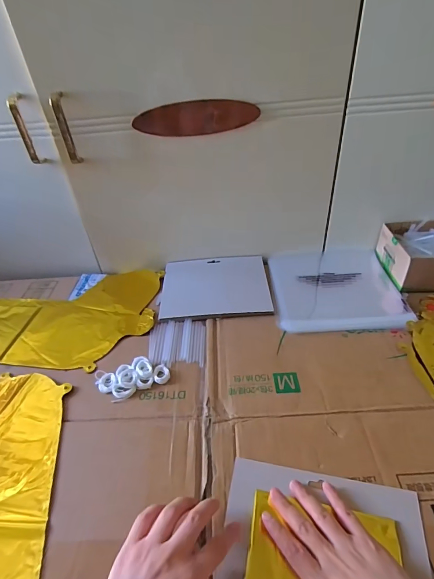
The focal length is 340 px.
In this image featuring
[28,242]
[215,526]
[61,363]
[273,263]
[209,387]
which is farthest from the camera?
[28,242]

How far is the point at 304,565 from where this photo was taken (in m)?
0.308

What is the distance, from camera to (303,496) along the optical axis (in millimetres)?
358

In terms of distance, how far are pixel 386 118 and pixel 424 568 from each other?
0.660 m

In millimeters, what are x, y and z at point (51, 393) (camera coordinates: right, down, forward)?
(-230, 144, 477)

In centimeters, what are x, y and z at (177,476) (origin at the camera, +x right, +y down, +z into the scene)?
(-4.4, 21.2, 39.0)

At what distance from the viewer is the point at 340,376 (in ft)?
1.563

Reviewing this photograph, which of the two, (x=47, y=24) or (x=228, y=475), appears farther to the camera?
(x=47, y=24)

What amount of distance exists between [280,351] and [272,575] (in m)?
0.269

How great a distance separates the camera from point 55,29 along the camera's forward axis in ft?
1.700

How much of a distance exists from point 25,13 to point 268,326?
1.881 feet

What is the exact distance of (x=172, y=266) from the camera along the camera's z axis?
0.692 m

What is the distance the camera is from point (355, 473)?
0.382 metres

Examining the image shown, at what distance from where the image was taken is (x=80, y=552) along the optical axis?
34.1cm

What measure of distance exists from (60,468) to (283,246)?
547 mm

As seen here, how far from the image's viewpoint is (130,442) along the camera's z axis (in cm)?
42.4

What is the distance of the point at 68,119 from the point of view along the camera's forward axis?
52.3 centimetres

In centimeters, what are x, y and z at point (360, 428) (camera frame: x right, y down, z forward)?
(17.4, 16.9, 41.8)

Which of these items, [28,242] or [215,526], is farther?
[28,242]

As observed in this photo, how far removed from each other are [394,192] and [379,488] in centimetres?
54.0

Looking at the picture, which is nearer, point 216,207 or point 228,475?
point 228,475

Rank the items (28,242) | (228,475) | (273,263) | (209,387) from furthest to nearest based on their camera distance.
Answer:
(28,242)
(273,263)
(209,387)
(228,475)

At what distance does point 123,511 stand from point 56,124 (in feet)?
1.761
